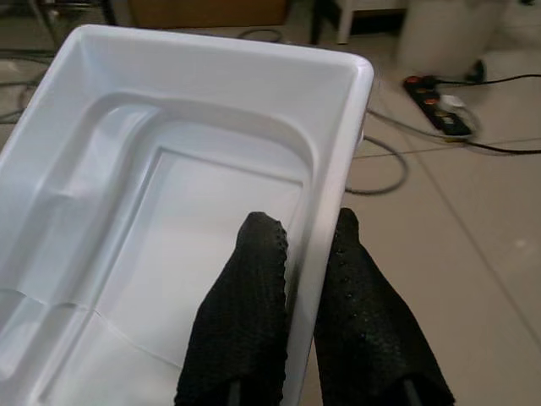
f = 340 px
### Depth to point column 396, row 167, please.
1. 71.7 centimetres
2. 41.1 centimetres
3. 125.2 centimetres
1.

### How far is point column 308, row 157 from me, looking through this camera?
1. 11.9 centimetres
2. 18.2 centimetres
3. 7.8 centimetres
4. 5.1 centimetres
1.

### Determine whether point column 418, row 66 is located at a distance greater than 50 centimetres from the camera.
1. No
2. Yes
2.

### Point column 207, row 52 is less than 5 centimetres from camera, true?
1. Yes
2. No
2.

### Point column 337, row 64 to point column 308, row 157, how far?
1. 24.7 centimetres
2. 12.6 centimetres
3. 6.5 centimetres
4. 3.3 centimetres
4.

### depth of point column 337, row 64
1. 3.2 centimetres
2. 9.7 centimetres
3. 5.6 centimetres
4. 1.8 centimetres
2.

